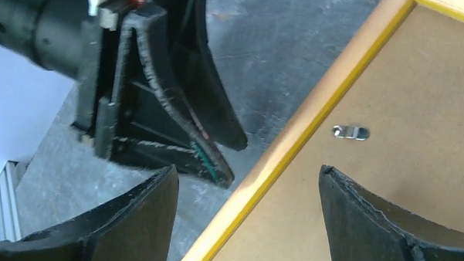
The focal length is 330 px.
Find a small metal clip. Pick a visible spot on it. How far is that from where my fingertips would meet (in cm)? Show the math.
Where the fingertips would meet: pixel (248, 173), depth ≈ 15.0 cm
Small metal clip: pixel (343, 130), depth ≈ 20.9 cm
Ahead = object depth - fingertip depth = 20.9 - 15.0 = 5.9 cm
Right of the fingertips ≈ 5.9 cm
Down from the fingertips ≈ -2.0 cm
Distance = sqrt(ahead^2 + right^2 + down^2) = sqrt(5.9^2 + 5.9^2 + (-2.0)^2) = 8.6 cm
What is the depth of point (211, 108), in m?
0.24
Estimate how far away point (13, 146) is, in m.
0.61
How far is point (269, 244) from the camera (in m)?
0.22
